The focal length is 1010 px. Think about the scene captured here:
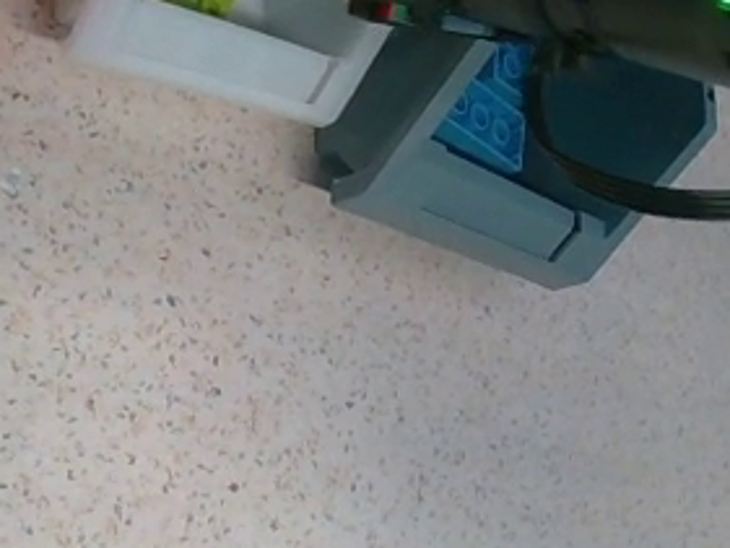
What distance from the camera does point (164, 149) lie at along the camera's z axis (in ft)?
1.267

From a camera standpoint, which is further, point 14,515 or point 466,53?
point 466,53

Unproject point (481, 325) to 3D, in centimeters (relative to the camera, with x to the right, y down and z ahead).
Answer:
(5.8, 2.6, 50.6)

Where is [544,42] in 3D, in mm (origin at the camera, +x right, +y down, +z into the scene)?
(47, -60, 266)

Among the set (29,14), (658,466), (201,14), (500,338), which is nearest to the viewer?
(29,14)

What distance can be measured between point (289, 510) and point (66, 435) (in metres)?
0.102

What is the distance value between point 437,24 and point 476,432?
25.1cm

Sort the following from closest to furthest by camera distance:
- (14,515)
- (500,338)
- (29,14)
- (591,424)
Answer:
(14,515) → (29,14) → (500,338) → (591,424)

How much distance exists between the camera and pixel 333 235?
44.4 centimetres

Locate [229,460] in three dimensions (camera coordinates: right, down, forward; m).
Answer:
(-0.051, 0.071, 0.382)

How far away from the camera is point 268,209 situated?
41.9cm

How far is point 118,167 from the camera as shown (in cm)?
37.0

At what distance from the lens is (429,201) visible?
0.417 meters

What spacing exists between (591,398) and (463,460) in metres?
0.116

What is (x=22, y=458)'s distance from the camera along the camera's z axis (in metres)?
0.323

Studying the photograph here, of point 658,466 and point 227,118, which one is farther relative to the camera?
point 658,466

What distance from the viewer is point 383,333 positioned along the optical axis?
454 mm

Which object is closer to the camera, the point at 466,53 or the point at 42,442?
the point at 42,442

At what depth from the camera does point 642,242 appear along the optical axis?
2.083 feet

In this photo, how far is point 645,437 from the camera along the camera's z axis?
0.596 m

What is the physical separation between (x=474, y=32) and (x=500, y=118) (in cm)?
21.2

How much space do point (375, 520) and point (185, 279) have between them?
134 millimetres

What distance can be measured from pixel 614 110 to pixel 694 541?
10.95 inches
